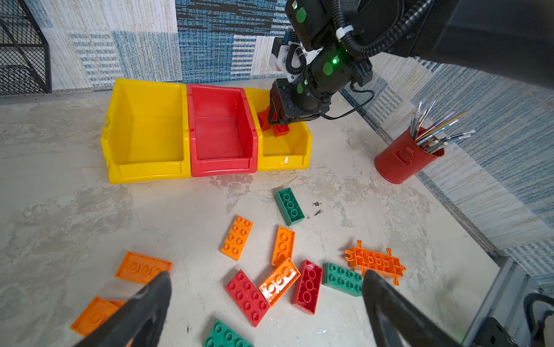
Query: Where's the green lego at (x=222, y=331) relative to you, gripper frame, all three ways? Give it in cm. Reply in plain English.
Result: To touch the green lego at (x=222, y=331), the robot must shift its gripper 5.4 centimeters to the left, 20.2 centimeters down and 7.5 centimeters forward.
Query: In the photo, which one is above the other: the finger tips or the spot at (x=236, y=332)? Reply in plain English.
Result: In the photo, the finger tips are above the spot at (x=236, y=332).
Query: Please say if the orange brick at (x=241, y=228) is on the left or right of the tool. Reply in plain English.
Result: The lateral correction needed for the orange brick at (x=241, y=228) is to the left.
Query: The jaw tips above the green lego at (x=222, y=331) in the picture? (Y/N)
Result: Y.
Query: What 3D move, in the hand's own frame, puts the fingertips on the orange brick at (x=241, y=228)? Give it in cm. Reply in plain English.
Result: Using the gripper's own axes, the move from the fingertips to the orange brick at (x=241, y=228) is 4.0 centimeters to the left, 15.2 centimeters down and 19.7 centimeters forward.
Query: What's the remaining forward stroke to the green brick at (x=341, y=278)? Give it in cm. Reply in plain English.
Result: The approach depth from the fingertips to the green brick at (x=341, y=278) is about 14.7 centimeters.
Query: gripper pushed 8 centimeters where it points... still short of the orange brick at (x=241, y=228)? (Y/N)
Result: Y
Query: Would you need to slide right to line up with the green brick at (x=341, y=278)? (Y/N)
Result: Y
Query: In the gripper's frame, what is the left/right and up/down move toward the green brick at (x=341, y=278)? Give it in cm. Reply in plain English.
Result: The sideways and vertical offset from the gripper's axis to the green brick at (x=341, y=278) is 12.8 centimeters to the right and 21.0 centimeters down.
